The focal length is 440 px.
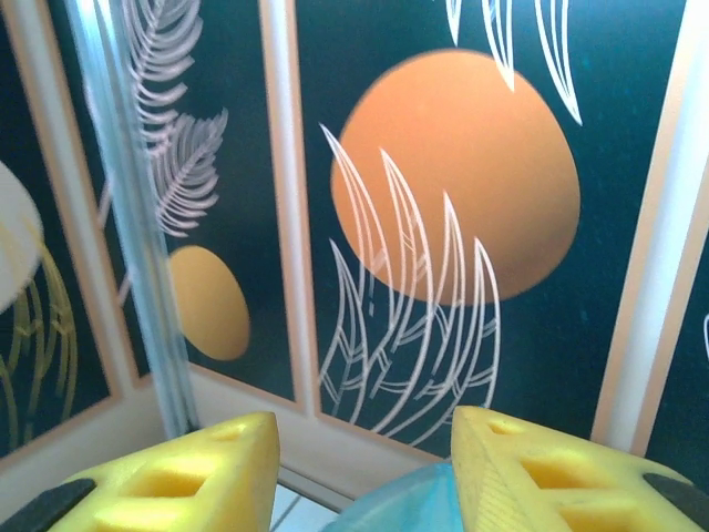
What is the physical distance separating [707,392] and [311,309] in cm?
38.2

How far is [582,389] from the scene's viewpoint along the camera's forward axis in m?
0.392

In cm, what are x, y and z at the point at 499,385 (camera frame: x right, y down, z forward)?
(14.4, 11.4, 43.3)

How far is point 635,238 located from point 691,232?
35 millimetres

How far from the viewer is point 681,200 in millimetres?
309

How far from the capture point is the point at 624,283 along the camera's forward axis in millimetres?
345

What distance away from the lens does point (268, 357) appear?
1.960 ft

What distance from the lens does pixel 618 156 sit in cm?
31.9

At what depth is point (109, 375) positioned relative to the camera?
2.052ft

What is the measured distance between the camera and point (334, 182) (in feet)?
1.481

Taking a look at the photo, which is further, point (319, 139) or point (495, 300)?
point (319, 139)

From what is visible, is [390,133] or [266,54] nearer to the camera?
[390,133]

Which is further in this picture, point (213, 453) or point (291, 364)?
point (291, 364)

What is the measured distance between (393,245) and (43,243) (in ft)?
1.392

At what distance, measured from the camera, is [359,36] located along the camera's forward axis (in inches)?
15.22

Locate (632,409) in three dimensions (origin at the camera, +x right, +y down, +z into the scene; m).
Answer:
(0.240, 0.120, 0.375)

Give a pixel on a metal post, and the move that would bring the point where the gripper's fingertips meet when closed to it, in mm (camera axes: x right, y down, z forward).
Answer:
(139, 244), offset (-306, -71, 522)

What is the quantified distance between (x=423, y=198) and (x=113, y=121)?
419 millimetres
